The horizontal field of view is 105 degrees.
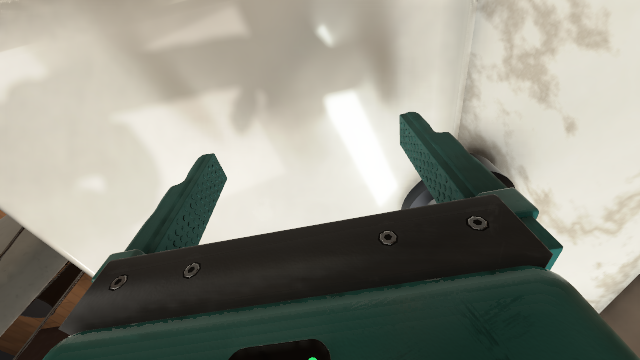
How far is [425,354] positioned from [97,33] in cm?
20.5

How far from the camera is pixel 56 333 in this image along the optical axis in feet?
7.133

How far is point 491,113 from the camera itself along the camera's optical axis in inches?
7.86

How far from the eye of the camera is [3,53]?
14.3cm

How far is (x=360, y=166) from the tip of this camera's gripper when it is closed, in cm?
6.4

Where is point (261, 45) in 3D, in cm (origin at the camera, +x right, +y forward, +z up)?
(-3.4, 14.6, 7.9)

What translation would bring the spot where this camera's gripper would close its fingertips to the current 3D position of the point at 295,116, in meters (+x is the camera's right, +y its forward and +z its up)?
(-0.009, 0.022, 0.025)

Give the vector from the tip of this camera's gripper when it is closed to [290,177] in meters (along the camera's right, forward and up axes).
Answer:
(-0.017, 0.053, -0.017)

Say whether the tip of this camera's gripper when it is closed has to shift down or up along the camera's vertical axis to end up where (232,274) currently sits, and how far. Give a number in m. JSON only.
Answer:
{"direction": "down", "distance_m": 0.042}

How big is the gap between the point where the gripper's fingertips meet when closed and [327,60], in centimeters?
5.6

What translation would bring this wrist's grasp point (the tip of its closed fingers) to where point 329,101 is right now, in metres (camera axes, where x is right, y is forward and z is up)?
(0.014, 0.016, 0.034)

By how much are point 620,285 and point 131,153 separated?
0.652 meters

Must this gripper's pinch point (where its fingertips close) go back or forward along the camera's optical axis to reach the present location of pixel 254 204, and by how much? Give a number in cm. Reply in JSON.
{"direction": "forward", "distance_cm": 6.8}

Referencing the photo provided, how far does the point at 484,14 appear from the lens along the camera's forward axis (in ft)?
0.521

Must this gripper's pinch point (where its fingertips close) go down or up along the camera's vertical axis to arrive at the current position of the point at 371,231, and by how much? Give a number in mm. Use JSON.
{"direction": "down", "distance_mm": 32}

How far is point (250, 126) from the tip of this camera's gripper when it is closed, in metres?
0.052

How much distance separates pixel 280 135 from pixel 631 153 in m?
0.321

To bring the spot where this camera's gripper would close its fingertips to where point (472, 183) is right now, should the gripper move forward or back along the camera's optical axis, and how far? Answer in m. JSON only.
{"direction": "back", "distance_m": 0.066}

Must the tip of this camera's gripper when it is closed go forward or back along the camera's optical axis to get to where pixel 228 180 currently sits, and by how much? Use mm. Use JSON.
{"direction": "forward", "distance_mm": 52}

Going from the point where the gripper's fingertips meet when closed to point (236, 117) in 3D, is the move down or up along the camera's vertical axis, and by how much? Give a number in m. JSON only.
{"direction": "up", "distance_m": 0.024}
